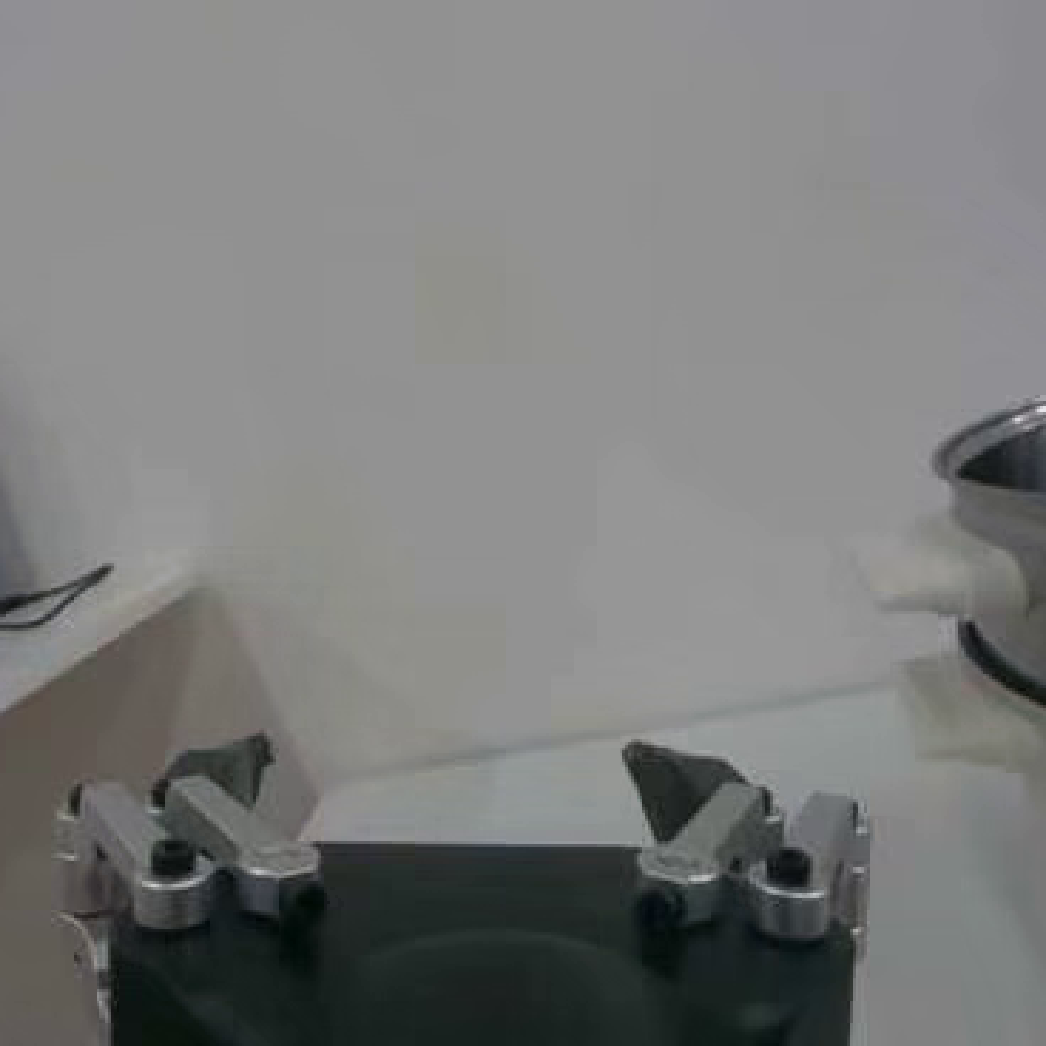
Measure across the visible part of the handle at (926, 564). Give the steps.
Physical size ≈ 5.8 cm
Edge pixels: (856, 564), (1018, 564)
Size in pixels = 1018 - 856 = 162 px
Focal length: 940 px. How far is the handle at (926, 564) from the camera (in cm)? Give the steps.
Distance from the camera = focal length × physical size / size in pixels = 940 × 5.8 / 162 = 33.7 cm
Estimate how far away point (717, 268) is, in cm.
65.7
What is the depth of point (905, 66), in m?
0.61
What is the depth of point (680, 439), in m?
0.68
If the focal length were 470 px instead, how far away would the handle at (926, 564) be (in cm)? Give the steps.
Distance from the camera = focal length × physical size / size in pixels = 470 × 5.8 / 162 = 16.8 cm
